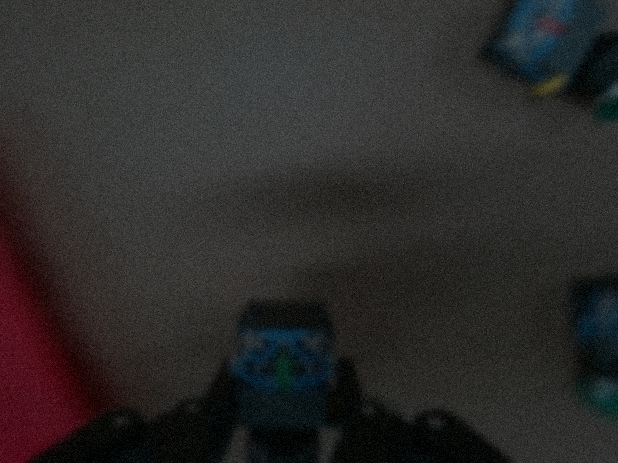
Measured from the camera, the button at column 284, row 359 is 132 mm away.
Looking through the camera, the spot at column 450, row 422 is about 106 mm away.
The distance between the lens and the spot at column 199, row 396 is 243 mm.
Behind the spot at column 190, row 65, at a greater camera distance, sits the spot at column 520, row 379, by 46 mm.
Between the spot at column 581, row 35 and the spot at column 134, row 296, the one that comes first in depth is the spot at column 581, row 35.
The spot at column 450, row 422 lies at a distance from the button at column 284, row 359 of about 57 mm.
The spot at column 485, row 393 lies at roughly 244 mm from the camera.
